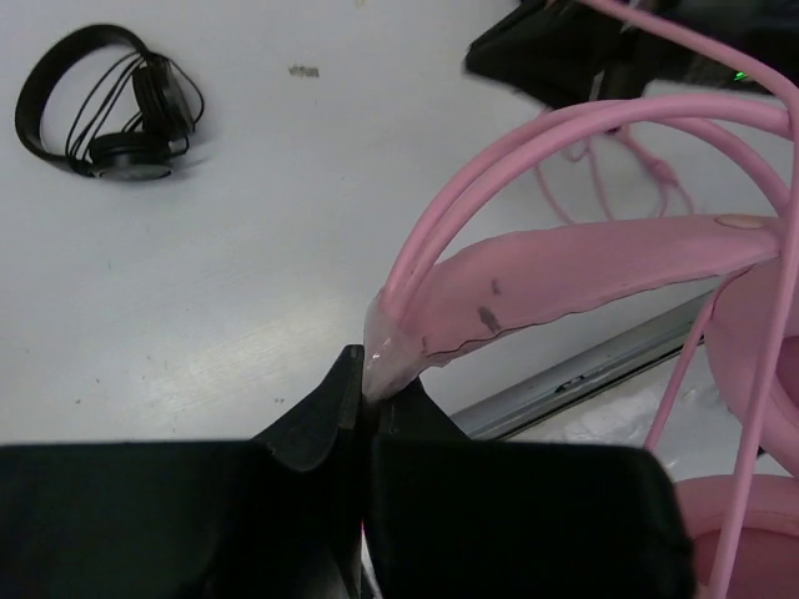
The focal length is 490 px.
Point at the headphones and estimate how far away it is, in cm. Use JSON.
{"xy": [137, 152], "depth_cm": 43.5}
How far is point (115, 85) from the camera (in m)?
0.473
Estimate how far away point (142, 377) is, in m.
0.469
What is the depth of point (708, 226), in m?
0.123
